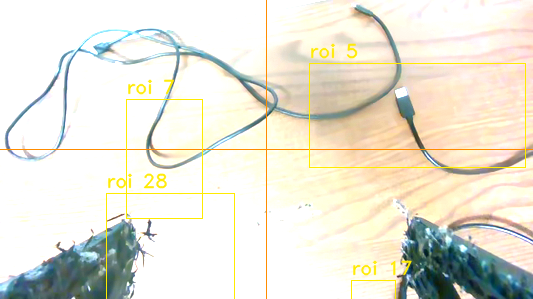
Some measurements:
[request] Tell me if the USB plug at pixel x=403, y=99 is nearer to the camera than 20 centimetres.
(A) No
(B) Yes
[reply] (A) No
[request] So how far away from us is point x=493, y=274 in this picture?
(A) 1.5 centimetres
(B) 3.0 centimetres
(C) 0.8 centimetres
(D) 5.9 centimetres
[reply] (D) 5.9 centimetres
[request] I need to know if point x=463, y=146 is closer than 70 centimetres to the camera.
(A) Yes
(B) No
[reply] (A) Yes
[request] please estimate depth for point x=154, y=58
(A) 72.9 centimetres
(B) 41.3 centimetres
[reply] (B) 41.3 centimetres
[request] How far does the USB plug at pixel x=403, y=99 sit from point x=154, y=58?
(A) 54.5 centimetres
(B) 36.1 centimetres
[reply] (B) 36.1 centimetres
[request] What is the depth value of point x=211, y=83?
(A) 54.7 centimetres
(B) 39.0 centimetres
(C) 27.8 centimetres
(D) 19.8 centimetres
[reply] (B) 39.0 centimetres
